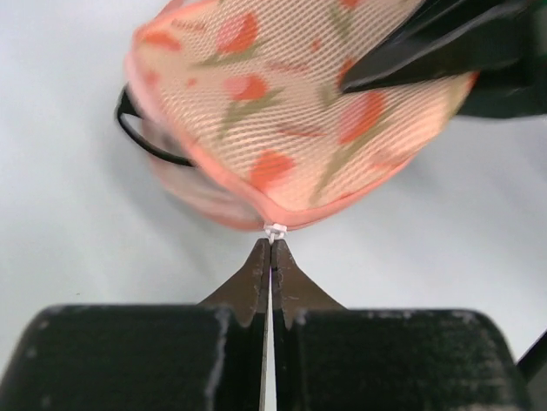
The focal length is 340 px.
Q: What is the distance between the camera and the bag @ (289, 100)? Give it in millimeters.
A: 146 mm.
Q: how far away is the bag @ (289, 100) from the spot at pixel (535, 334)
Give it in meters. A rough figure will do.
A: That's roughly 0.23 m.
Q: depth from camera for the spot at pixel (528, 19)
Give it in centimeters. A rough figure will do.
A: About 11 cm from the camera.
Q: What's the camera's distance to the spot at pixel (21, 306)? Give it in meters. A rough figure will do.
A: 0.19 m.
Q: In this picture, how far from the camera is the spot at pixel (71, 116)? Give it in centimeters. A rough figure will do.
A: 23 cm, roughly.
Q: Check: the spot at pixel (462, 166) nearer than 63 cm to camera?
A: yes
